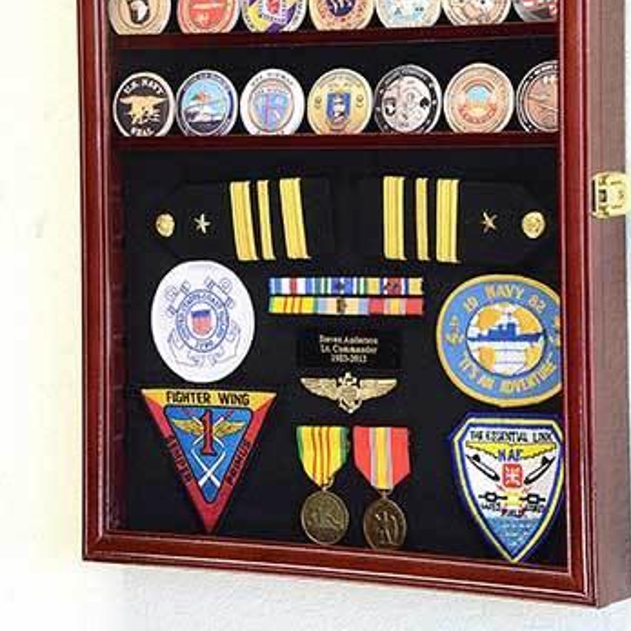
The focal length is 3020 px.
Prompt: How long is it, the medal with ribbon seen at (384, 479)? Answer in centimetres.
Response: About 7.8 cm.

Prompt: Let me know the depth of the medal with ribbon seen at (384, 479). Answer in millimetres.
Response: About 1961 mm.

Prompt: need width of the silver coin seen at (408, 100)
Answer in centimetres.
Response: About 4.5 cm.

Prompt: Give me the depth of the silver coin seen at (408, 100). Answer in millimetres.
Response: About 1944 mm.

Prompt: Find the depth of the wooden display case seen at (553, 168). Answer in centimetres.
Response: About 190.7 cm.

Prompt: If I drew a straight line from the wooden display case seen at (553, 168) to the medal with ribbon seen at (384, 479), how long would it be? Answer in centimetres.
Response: About 23.4 cm.

